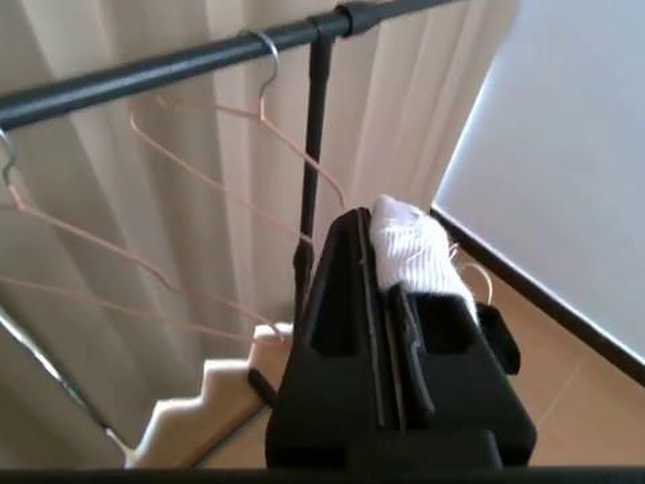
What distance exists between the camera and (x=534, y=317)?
167.9cm

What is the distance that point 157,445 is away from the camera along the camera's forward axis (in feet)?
4.199

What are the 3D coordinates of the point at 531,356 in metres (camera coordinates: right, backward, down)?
(0.761, -1.563, 0.417)

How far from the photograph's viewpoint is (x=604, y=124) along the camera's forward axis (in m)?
1.223

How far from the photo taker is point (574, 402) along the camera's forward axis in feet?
4.773

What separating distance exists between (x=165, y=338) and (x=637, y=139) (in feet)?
4.413

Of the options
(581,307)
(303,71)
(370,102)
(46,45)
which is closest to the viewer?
(46,45)

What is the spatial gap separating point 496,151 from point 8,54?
141.9cm

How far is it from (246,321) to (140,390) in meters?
0.323

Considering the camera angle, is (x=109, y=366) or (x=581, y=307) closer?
(x=109, y=366)

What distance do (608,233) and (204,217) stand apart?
124.7cm

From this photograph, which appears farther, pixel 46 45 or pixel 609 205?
pixel 609 205

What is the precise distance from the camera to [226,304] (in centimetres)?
114.8

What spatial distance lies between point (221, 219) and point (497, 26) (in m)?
0.965

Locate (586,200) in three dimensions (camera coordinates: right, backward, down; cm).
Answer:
(84.7, -136.9, -13.2)

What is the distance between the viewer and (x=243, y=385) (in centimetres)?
141.6

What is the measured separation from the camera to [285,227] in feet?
3.711

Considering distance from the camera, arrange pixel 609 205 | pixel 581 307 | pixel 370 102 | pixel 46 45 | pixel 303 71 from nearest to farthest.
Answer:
pixel 46 45 → pixel 303 71 → pixel 370 102 → pixel 609 205 → pixel 581 307

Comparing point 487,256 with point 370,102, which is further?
point 487,256

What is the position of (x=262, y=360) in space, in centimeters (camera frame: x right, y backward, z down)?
(-19.6, -147.2, 39.4)

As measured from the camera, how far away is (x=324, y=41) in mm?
440

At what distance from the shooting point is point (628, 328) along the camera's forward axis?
147.4 cm

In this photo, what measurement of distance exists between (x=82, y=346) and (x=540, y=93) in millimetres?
1381
